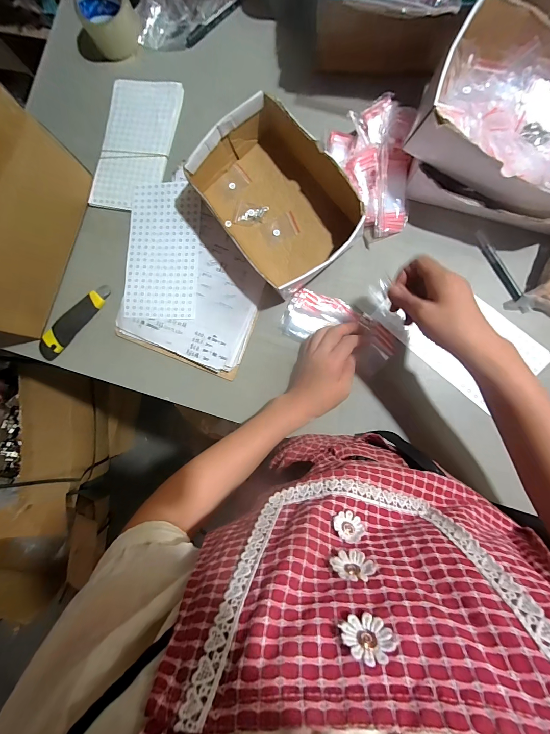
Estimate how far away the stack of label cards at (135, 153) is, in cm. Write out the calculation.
Opposite edges: (150, 81), (122, 211)
Real span across the line of sight ≈ 22.4 cm
Apparent span = √((150 − 122)² + (211 − 81)²) = 133 px
Focal length ≈ 300 px
Depth = focal length × real span ÷ apparent span = 300 × 22.4 ÷ 133 = 50.5 cm
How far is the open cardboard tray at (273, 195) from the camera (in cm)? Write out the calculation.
Opposite edges: (219, 120), (335, 260)
Real span across the line of sight ≈ 26.4 cm
Apparent span = √((335 − 219)² + (260 − 120)²) = 182 px
Depth = focal length × real span ÷ apparent span = 300 × 26.4 ÷ 182 = 43.5 cm
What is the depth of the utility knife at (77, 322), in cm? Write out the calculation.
Opposite edges: (108, 287), (41, 354)
Real span across the line of sight ≈ 15.6 cm
Apparent span = √((108 − 41)² + (354 − 287)²) = 95 px
Depth = focal length × real span ÷ apparent span = 300 × 15.6 ÷ 95 = 49.3 cm
